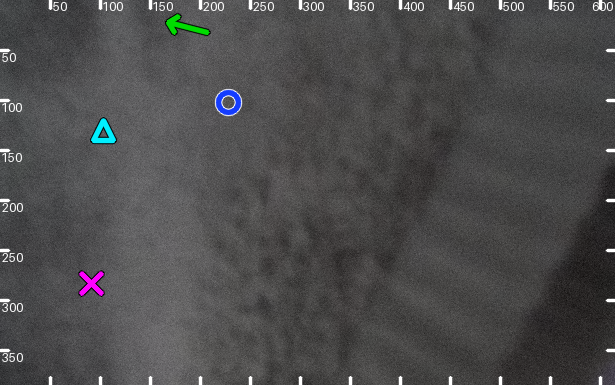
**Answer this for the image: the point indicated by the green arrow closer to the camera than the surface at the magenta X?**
yes

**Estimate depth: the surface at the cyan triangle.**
14.4 cm

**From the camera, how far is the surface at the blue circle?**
10.4 cm

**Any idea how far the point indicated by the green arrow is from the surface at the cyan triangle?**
4.2 cm

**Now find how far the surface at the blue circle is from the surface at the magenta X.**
8.8 cm

